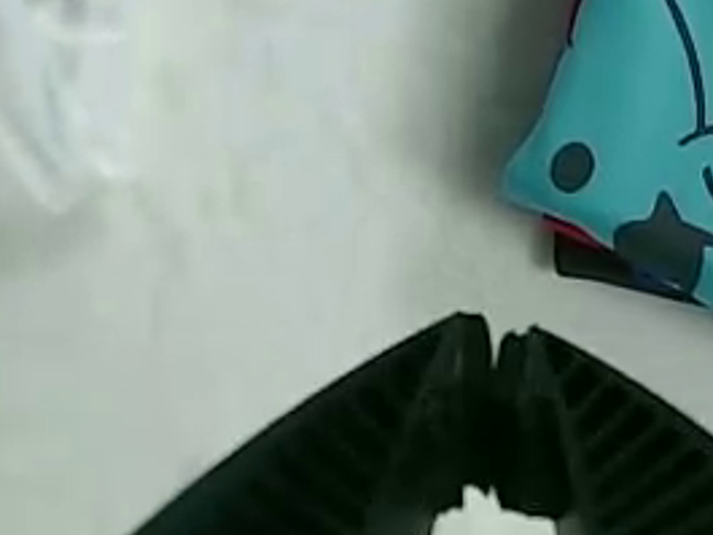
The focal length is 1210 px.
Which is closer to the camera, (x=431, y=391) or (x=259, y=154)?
(x=431, y=391)

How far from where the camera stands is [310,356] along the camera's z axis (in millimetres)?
316

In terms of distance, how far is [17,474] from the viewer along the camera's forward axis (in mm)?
310

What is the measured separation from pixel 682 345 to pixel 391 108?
0.101m

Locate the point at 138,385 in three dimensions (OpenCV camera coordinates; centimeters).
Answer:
(-5.2, 2.9, 31.4)

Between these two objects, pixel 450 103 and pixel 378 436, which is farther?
pixel 450 103

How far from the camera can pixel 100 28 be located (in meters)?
0.323

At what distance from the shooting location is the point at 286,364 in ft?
1.036

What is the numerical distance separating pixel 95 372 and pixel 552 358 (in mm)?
203

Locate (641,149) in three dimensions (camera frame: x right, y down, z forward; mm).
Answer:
(65, -27, 271)

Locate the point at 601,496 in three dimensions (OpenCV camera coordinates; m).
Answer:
(0.021, 0.020, 0.104)

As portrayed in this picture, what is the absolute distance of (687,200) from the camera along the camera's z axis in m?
0.271

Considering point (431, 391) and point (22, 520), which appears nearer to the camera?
point (431, 391)

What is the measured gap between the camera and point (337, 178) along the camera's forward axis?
322 mm

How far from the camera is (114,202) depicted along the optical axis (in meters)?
0.319

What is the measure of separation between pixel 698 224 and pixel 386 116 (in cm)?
9.3

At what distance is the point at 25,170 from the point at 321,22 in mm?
82

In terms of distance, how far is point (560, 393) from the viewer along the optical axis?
0.121 meters

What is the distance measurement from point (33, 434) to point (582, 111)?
0.499 ft

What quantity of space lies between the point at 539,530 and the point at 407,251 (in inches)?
3.15

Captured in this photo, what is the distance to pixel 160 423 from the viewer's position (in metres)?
0.313
